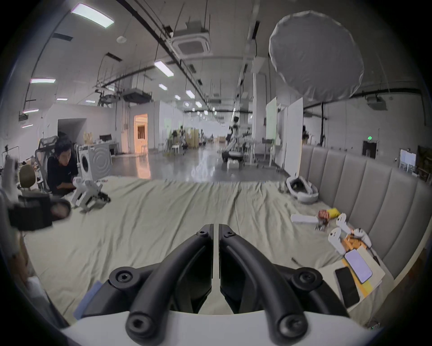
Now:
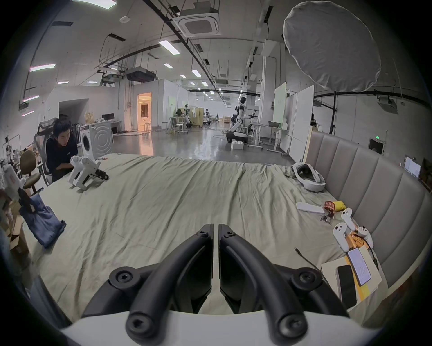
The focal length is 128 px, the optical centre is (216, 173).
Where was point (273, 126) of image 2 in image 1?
[267, 142]
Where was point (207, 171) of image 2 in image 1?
[205, 192]
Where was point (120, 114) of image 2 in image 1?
[117, 135]
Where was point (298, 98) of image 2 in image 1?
[289, 111]
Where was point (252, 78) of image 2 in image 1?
[244, 96]
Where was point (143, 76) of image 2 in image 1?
[140, 98]
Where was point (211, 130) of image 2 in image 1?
[206, 150]
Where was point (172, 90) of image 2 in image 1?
[167, 112]
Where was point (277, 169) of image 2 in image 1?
[271, 186]
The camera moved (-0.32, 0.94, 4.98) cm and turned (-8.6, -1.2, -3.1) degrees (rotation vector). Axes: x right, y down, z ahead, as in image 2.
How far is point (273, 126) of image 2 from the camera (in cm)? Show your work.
In image 1: (267, 142)
Lens distortion: too large to triangulate
Estimated depth ≈ 325.7 cm
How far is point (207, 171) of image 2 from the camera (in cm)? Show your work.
In image 1: (205, 192)
Lens distortion: small
Without the rotation = (205, 192) rotated by (8.6, 1.2, 3.1) degrees = (207, 172)
Shift in y = 172 - 171 = 1 px, too small to triangulate
Estimated depth ≈ 79.2 cm
